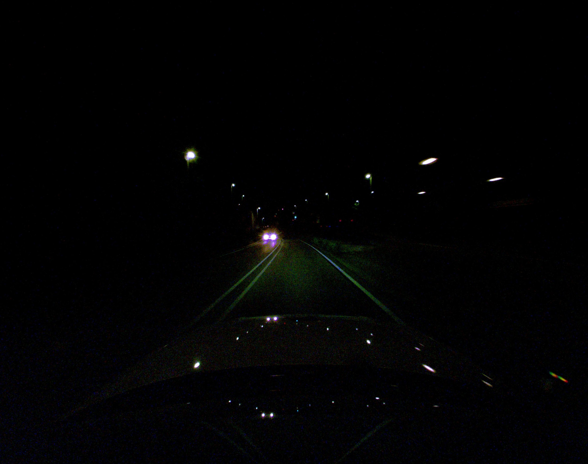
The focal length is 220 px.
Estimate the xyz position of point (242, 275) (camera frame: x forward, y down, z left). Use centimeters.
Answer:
(777, 156, 197)

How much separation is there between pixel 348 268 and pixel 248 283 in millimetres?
4210

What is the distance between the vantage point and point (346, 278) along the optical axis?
704 cm

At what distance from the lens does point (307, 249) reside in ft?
61.7

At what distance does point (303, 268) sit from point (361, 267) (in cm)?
228

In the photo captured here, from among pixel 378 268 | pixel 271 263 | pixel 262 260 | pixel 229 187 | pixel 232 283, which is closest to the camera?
pixel 232 283

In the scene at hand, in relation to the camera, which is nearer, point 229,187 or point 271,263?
point 271,263

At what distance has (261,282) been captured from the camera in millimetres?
6621

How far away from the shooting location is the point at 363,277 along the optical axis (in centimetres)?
701

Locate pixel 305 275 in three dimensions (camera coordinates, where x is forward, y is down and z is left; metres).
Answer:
(7.64, 1.53, -0.25)

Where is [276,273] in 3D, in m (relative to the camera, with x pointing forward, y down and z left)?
(8.03, 1.55, 0.78)

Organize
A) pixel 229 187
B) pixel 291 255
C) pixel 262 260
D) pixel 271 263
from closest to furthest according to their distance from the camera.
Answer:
pixel 271 263, pixel 262 260, pixel 291 255, pixel 229 187

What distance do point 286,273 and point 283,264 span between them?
203 cm

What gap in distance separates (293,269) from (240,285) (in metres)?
2.84

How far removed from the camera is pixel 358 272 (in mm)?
7640

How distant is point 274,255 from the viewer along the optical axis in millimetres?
14360

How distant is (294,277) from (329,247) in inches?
395

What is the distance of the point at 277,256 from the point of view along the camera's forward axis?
1343 centimetres

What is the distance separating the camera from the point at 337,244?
15.3 m

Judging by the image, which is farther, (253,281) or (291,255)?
(291,255)

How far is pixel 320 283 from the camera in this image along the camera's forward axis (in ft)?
21.0

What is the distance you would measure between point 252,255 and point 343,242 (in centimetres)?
605
